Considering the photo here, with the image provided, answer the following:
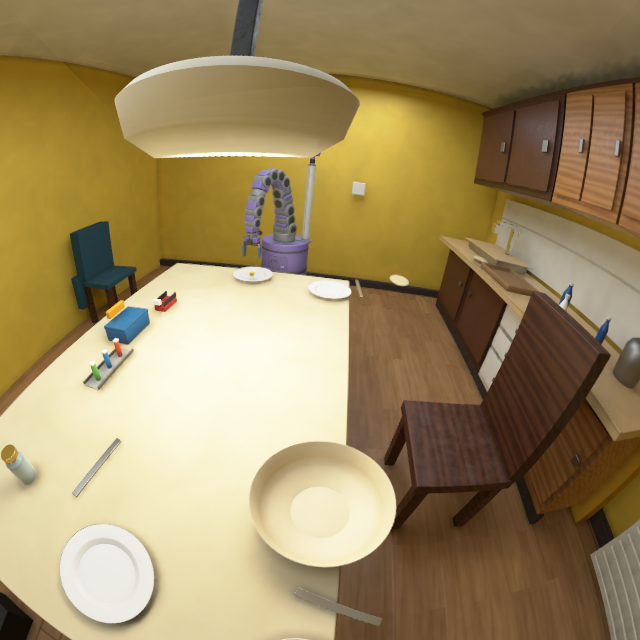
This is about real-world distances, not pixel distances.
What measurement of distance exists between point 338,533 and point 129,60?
3789 millimetres

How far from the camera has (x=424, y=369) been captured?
2.456 m

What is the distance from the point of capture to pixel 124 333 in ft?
3.552

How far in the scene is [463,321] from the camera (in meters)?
2.681

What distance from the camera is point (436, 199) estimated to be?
329.0 cm

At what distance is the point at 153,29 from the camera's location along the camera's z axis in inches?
48.04

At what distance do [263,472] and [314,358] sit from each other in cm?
60.0

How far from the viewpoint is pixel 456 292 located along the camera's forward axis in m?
2.928

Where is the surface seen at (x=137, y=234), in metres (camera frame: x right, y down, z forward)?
(-2.397, -1.123, 3.281)

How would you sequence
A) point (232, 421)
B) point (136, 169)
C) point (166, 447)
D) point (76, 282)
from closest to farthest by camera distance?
point (166, 447) < point (232, 421) < point (76, 282) < point (136, 169)

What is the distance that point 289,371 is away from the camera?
43.68 inches

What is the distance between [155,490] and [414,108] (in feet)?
13.011

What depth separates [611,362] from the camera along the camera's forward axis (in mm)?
1111

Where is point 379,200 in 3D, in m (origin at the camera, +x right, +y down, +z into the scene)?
(0.728, -1.462, 3.384)

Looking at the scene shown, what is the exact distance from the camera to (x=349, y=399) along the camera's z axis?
207.5cm

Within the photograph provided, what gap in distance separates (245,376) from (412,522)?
1167mm

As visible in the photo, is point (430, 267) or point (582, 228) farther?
point (430, 267)

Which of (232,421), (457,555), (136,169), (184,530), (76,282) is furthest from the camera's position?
(136,169)

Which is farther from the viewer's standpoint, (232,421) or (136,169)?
(136,169)

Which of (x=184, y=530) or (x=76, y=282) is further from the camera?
(x=76, y=282)

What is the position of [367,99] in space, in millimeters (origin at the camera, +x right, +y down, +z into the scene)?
(555, -2578, 2776)

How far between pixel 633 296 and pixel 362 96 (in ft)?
10.887

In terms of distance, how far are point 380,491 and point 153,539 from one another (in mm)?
574
